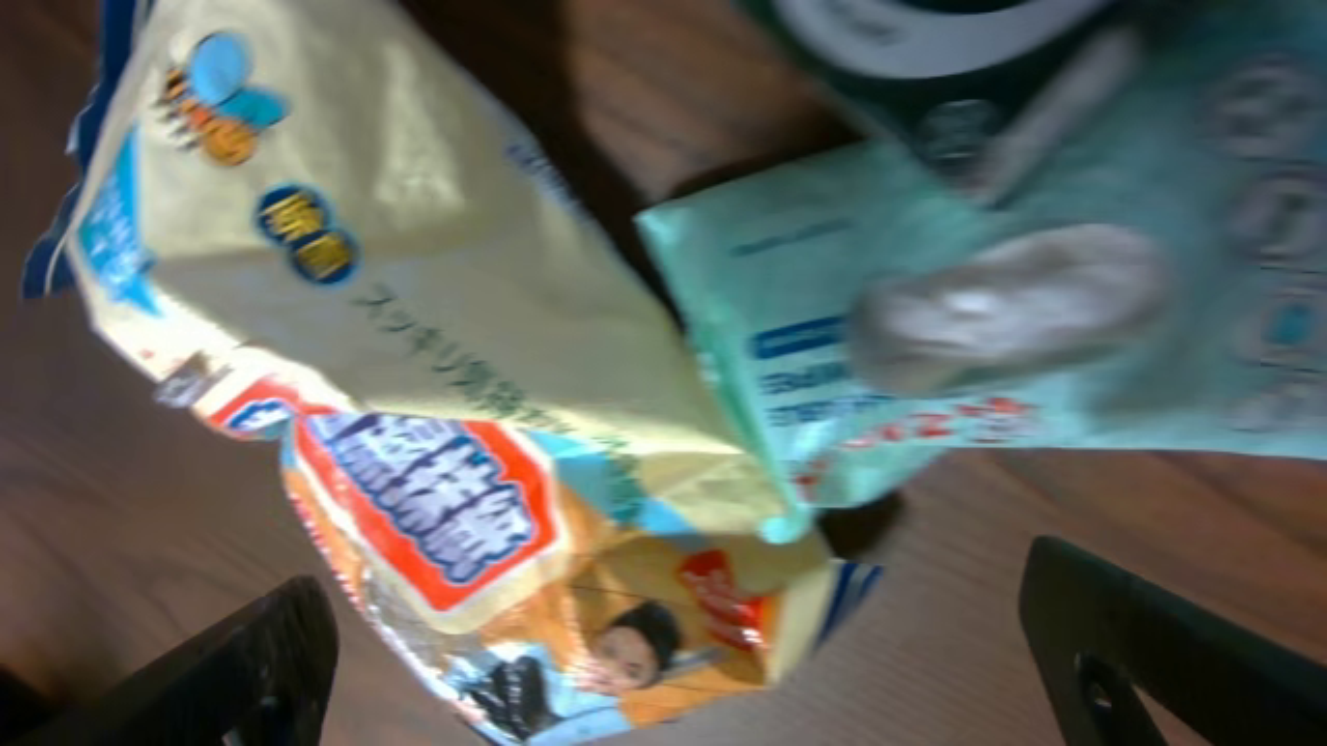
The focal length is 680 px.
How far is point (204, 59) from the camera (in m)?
0.10
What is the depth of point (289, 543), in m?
0.25
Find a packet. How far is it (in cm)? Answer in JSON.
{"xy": [328, 247], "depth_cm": 11.8}
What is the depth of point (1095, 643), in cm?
7.3
